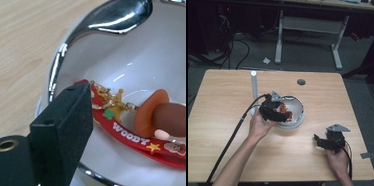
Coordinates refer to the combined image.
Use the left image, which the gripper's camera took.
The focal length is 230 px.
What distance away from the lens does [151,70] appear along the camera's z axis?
193mm

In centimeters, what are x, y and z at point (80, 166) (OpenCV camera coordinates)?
(-0.4, 3.0, 9.6)

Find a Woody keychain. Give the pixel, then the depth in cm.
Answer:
[165, 122], 15.1 cm

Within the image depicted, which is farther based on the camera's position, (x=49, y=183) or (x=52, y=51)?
(x=52, y=51)

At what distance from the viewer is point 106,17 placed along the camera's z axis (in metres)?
0.122

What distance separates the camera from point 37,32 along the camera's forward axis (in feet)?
0.969

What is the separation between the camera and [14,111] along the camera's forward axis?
0.789 ft

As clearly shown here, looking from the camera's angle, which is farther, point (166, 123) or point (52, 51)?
point (52, 51)

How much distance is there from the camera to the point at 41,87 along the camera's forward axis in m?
0.252

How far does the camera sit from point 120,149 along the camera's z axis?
0.584 ft

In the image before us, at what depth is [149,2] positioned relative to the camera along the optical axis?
0.409 feet

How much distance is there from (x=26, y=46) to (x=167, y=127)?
0.201 m

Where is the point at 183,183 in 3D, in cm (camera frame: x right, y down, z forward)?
(5.7, 5.7, 13.6)

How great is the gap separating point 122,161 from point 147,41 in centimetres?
9.8

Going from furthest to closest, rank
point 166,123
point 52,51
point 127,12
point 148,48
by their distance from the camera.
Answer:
point 52,51 > point 148,48 > point 166,123 > point 127,12

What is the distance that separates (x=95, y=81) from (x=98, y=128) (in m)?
0.038

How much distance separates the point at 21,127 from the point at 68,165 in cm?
16.2

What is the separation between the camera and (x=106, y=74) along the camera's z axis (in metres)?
0.192
